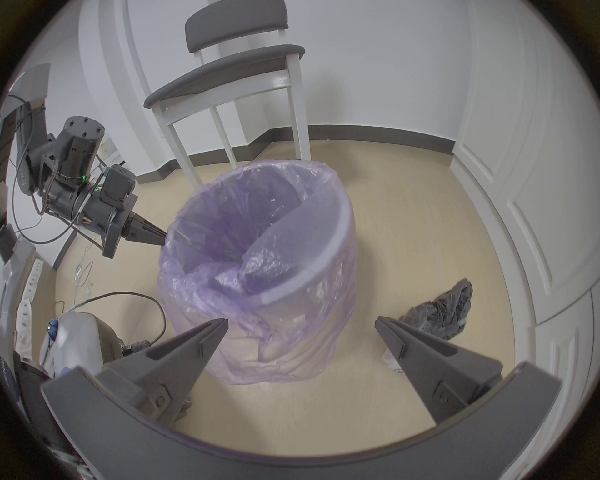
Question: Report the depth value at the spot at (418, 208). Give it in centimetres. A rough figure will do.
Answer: Estimated at 46cm.

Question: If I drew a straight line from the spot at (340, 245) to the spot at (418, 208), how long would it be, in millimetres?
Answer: Just about 497mm.

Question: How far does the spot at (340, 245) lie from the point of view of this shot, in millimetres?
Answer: Roughly 136mm.

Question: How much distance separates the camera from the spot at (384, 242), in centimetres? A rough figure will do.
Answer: Depth: 40cm.

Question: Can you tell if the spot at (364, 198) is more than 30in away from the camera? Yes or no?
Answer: no

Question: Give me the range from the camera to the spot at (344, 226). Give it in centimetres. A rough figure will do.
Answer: 15cm or so.

